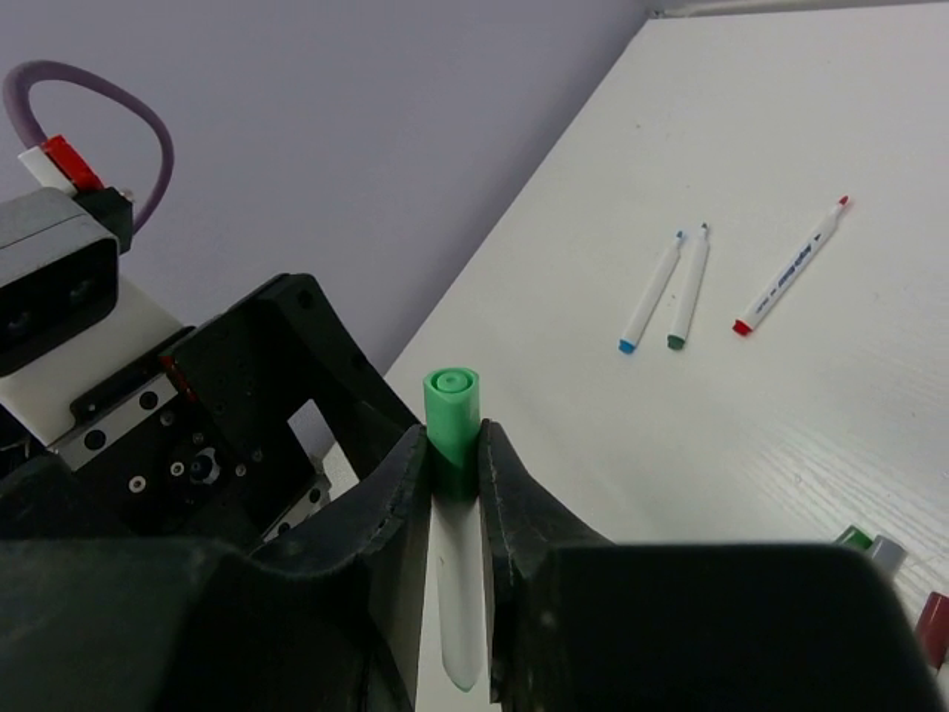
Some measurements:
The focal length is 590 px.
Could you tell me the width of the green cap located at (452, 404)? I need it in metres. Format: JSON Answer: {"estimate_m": 0.011}
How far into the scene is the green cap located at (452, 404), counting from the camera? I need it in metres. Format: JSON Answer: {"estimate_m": 0.126}
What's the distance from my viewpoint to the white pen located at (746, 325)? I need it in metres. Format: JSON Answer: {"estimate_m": 0.391}
